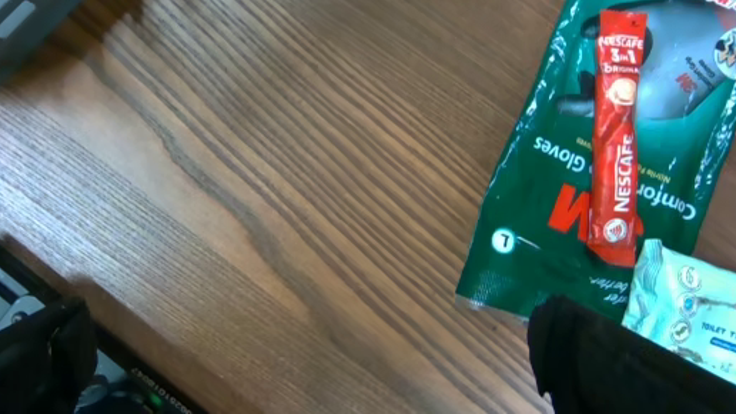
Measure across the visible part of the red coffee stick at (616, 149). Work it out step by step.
Actual size ≈ 15.4 cm
Endpoints: (611, 262), (623, 11)
Apparent size = sqrt((623 - 611)^2 + (262 - 11)^2) = 251 px
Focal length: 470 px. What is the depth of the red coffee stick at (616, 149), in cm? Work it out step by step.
Distance from the camera = focal length * actual size / apparent size = 470 * 15.4 / 251 = 28.8 cm
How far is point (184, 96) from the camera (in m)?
0.300
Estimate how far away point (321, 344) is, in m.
0.295
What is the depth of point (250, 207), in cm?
29.8
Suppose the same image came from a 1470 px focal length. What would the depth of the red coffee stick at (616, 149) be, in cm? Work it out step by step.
Distance from the camera = focal length * actual size / apparent size = 1470 * 15.4 / 251 = 90.2 cm
